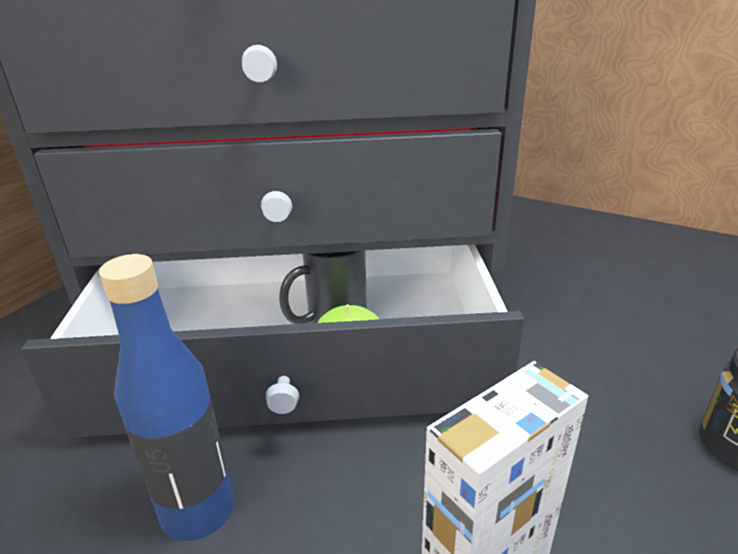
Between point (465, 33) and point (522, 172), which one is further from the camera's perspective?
point (522, 172)

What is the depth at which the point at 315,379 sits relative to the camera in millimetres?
488

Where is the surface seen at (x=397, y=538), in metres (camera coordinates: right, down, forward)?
(0.022, 0.203, 0.429)

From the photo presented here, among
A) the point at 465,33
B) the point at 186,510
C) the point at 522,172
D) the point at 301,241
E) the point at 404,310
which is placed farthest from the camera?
the point at 522,172

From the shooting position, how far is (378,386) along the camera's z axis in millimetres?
497

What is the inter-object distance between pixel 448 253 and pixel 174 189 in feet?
1.160

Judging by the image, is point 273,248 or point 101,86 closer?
point 101,86

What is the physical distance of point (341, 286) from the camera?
57.9cm

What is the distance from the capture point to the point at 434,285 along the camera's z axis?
0.705 m

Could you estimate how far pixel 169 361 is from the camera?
361 mm

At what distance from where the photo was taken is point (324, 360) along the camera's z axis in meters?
0.477

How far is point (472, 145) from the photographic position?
0.507 m

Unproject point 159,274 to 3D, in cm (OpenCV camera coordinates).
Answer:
(-26.8, -0.3, 70.6)

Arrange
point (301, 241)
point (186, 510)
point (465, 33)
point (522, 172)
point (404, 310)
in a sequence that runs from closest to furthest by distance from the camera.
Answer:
1. point (186, 510)
2. point (465, 33)
3. point (301, 241)
4. point (404, 310)
5. point (522, 172)

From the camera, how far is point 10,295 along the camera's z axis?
2.305 feet

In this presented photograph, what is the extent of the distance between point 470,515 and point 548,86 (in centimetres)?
75.6

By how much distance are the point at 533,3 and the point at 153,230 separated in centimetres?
39.5

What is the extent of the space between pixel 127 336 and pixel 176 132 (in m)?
0.225

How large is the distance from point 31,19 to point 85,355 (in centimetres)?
26.8

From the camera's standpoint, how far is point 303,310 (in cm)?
66.5

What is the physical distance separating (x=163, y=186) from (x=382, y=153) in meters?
0.203

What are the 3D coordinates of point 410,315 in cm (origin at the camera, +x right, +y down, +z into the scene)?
(4.9, 4.5, 65.2)

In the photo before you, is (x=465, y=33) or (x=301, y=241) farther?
(x=301, y=241)
